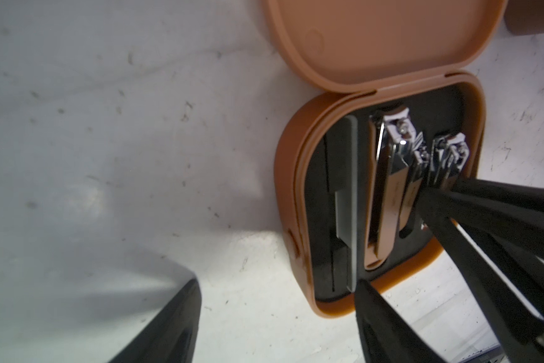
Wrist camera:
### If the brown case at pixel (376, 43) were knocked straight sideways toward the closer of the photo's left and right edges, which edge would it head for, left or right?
Right.

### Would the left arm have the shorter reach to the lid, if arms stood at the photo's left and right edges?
No.

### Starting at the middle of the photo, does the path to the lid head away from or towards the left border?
Away from.

